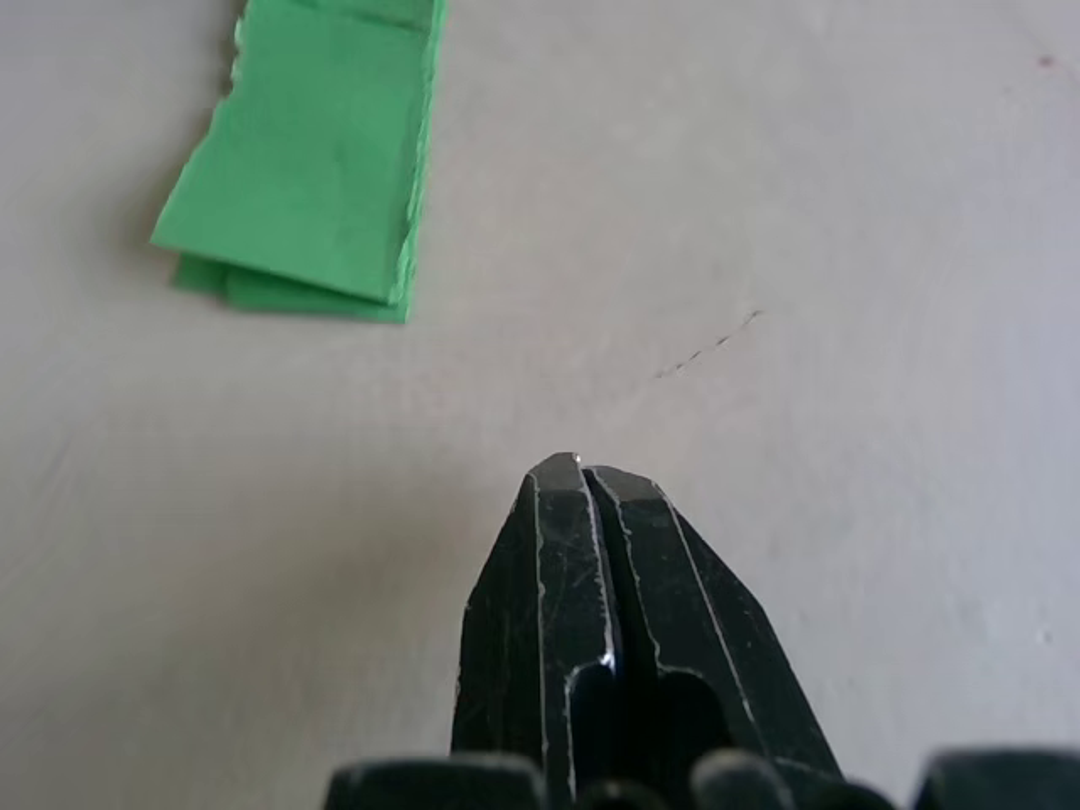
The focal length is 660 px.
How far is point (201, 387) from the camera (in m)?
0.112
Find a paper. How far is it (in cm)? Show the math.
Location: (291, 215)
Edge pixels: (206, 139), (425, 163)
Span in pixels = sqrt((425 - 206)^2 + (163 - 139)^2) = 220 px
Physical span: about 4.1 cm
Depth = focal length * physical span / span in pixels = 660 * 4.1 / 220 = 12.3 cm
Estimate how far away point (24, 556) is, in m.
0.096
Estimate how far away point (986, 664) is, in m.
0.118
